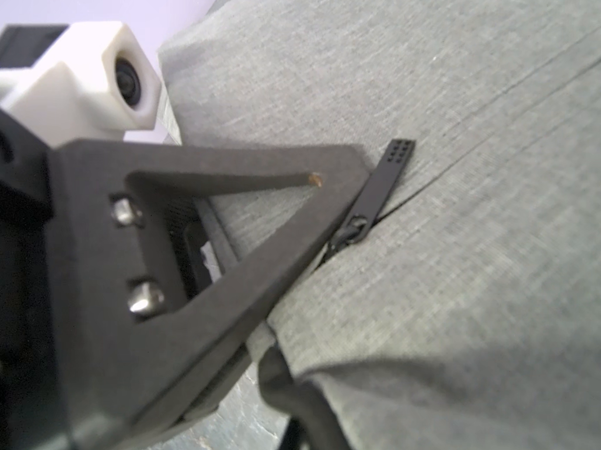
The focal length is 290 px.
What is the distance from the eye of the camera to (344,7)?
14.3cm

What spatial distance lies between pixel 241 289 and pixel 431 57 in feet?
0.343

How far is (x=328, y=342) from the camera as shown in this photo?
76 mm

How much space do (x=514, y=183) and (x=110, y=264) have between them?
10.0 cm

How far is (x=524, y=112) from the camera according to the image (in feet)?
0.269

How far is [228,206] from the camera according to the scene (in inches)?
3.74

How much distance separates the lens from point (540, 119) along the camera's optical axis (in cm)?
7.9

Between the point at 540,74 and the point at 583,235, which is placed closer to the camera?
the point at 583,235

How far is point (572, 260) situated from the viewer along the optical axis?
2.49 inches

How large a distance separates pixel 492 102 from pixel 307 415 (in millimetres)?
99

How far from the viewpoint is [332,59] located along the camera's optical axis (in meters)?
0.128

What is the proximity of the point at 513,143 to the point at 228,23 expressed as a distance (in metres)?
0.167

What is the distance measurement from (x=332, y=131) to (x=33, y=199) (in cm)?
8.4

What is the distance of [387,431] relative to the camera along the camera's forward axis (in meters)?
0.063

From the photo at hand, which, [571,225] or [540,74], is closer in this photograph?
[571,225]

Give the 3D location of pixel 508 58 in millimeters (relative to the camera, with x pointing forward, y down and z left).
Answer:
(93, -53, -72)

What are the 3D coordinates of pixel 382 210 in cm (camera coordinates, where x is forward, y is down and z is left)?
(8.5, -0.4, -2.5)

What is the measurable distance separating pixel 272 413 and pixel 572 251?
22.1cm

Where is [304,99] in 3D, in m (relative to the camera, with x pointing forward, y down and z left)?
(0.122, -0.049, -0.002)

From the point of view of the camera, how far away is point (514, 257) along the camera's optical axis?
68 millimetres
